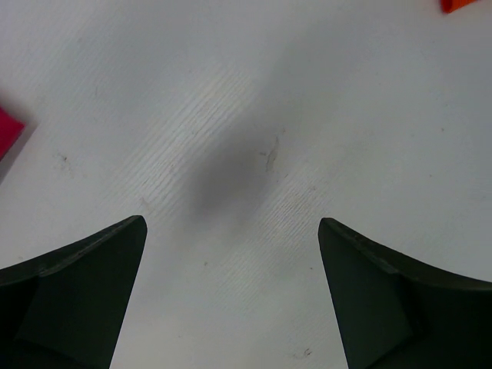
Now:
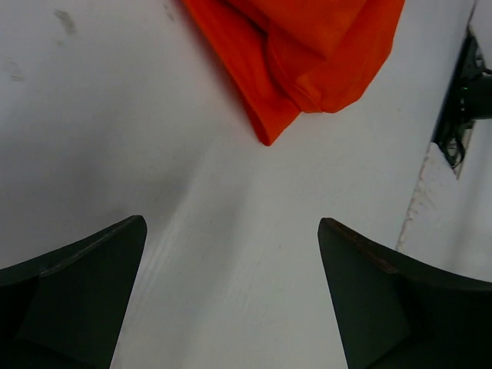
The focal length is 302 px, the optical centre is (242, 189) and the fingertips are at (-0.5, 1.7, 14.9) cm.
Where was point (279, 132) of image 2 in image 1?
[469, 2]
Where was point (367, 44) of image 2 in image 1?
out of view
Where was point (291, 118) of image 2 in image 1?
out of view
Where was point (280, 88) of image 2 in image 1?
out of view
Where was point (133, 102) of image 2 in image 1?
out of view
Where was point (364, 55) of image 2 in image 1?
out of view
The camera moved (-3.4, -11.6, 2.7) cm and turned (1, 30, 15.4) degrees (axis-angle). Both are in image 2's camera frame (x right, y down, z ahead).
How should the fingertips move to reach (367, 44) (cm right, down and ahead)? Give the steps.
Match in image 1: out of view, so can't triangulate
Depth by eye ≈ 23.2 cm
Right of the camera = (x - centre x) × depth / focal length = (367 - 242) × 23.2 / 302 = 9.6 cm
Down from the camera = (y - centre y) × depth / focal length = (44 - 189) × 23.2 / 302 = -11.1 cm
From the fingertips = (right, down, depth) - fingertips = (9.6, -11.1, 23.2) - (-0.5, 1.7, 14.9) = (10.1, -12.8, 8.3) cm
Between the fingers? no
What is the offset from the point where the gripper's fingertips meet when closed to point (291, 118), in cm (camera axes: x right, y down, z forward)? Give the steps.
Match in image 1: out of view, so can't triangulate
Depth by eye ≈ 23.7 cm
Right of the camera = (x - centre x) × depth / focal length = (291 - 242) × 23.7 / 302 = 3.8 cm
Down from the camera = (y - centre y) × depth / focal length = (118 - 189) × 23.7 / 302 = -5.6 cm
From the fingertips = (right, down, depth) - fingertips = (3.8, -5.6, 23.7) - (-0.5, 1.7, 14.9) = (4.3, -7.3, 8.8) cm
Between the fingers? no
